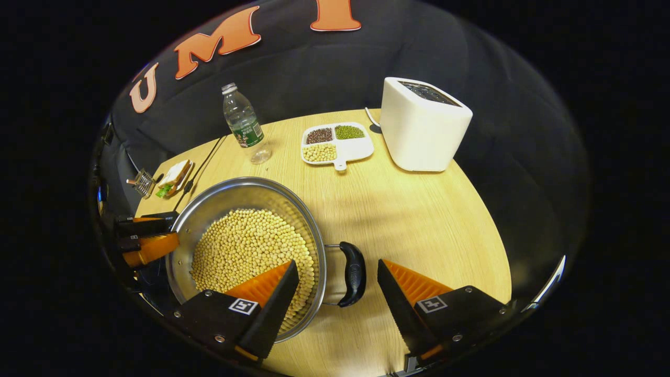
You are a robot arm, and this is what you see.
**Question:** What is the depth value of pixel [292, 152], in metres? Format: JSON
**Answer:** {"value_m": 0.387}

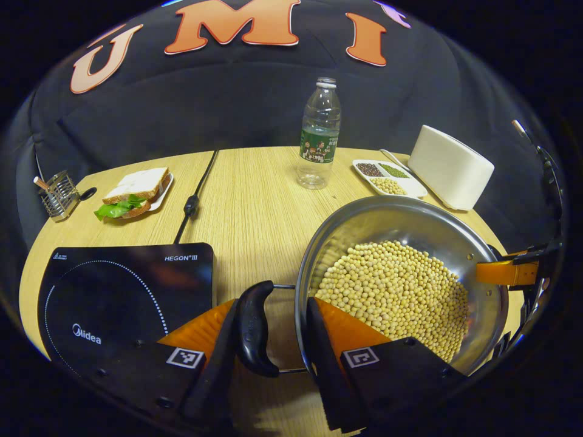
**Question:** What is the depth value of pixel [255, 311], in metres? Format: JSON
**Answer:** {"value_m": 0.114}

